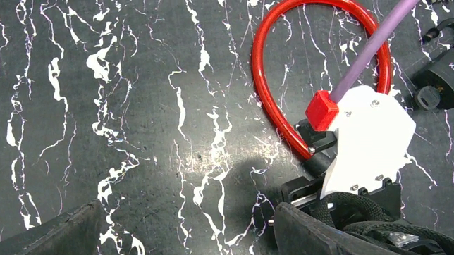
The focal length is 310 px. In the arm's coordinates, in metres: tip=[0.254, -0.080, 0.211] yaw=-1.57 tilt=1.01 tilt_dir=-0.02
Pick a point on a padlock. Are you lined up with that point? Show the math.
Padlock: at (446, 80)
Spot straight below the gripper: (181, 210)
Offset right in the picture ≈ 0.299 m
Offset up in the picture ≈ 0.147 m
Picture right, in the arm's axes = (cos(yaw), sin(yaw)) = (cos(-1.57), sin(-1.57)) = (0.001, -1.000)
Picture up, in the arm's axes = (-sin(yaw), cos(yaw)) = (1.000, 0.001)
Move = offset right × picture right + offset up × picture up = 0.299 × (0.001, -1.000) + 0.147 × (1.000, 0.001) = (0.147, -0.299) m
Target = tip + move = (0.254, -0.080) + (0.147, -0.299) = (0.401, -0.379) m
Length of the move = √(0.147² + (-0.299)²) = 0.333 m
Lined up (within 0.02 m)? 0.333 ≥ 0.02, so no
